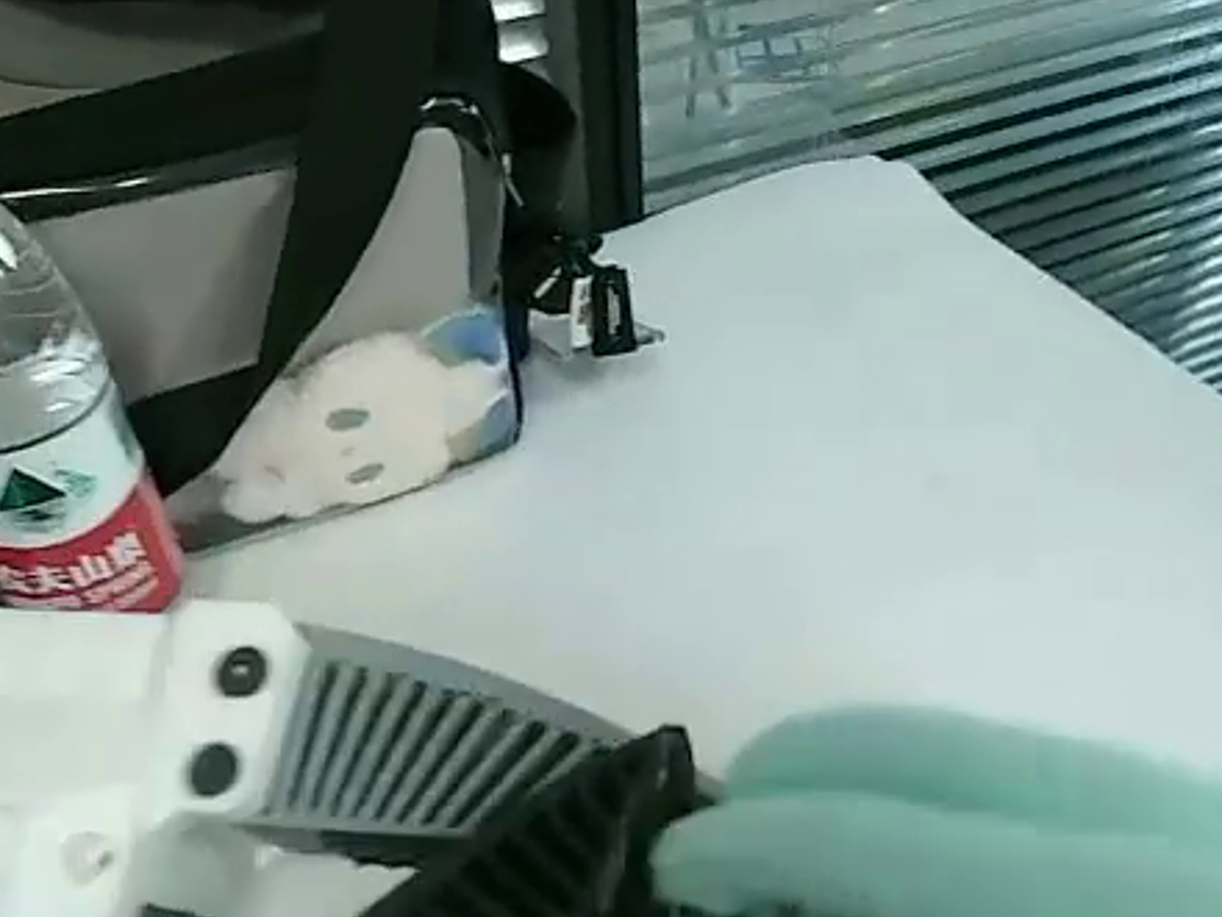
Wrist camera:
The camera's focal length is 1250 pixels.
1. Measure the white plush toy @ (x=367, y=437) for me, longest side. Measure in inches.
5 in.
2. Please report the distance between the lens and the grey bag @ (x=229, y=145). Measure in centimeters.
43 cm.
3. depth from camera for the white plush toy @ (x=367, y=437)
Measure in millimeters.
519 mm.
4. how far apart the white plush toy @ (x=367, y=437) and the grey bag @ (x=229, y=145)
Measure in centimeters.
13 cm.
